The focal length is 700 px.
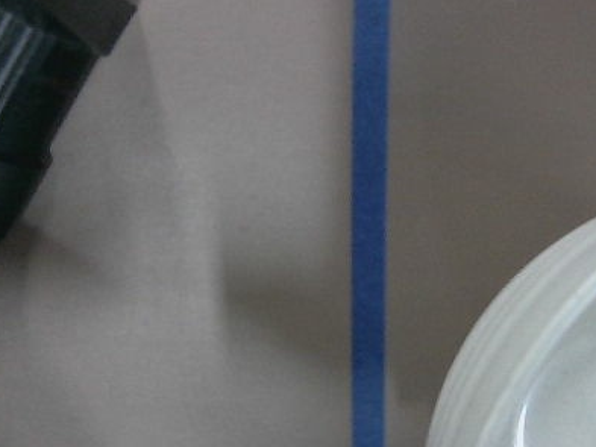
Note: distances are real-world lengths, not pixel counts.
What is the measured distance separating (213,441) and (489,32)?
14.1cm

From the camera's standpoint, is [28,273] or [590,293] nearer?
[590,293]

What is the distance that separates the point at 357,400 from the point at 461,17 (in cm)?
11.3

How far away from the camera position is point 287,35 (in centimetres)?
19.3

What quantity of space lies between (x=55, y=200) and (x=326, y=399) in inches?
3.71

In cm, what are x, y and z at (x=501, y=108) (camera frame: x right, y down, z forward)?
(5.7, -3.2, 19.4)

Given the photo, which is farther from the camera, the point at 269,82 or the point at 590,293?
the point at 269,82

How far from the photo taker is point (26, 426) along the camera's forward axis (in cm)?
20.8

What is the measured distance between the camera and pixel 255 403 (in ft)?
0.677

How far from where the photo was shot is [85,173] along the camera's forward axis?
0.199 metres

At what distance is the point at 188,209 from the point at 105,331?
0.042 meters

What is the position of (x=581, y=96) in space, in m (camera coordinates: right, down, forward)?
(0.080, -0.036, 0.193)

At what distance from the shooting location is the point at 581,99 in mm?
193

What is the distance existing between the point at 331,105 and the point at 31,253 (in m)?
0.092

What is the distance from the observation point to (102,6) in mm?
172

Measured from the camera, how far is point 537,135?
0.639ft

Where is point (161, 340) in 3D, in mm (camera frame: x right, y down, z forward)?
(-39, 33, 205)

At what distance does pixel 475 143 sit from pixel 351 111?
0.036 meters

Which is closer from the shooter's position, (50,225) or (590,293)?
(590,293)

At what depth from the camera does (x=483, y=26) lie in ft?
0.628

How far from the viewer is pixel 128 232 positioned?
0.201 m
